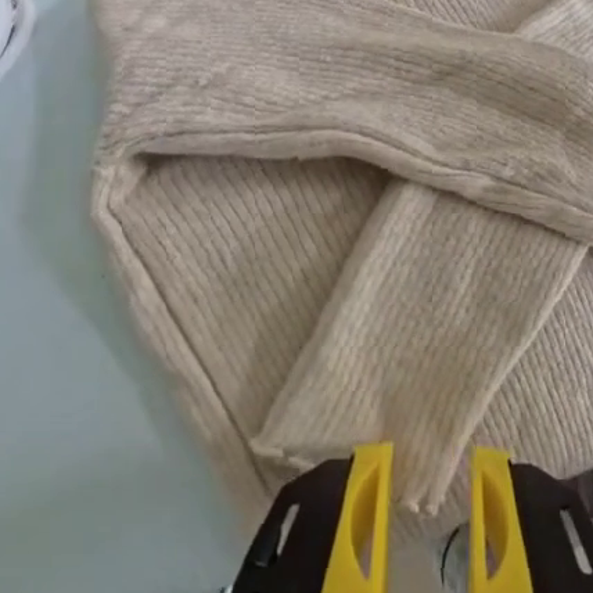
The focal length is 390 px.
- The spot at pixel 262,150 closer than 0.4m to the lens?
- Yes
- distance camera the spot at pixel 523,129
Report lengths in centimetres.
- It's 18.9cm away.
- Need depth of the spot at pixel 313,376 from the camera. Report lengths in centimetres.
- Maybe 17.4cm.
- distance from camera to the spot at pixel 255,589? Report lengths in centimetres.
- Close to 6.6cm.
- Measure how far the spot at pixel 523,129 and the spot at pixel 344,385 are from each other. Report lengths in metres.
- It's about 0.167m.
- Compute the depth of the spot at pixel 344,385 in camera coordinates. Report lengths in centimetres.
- Estimated at 17.5cm.
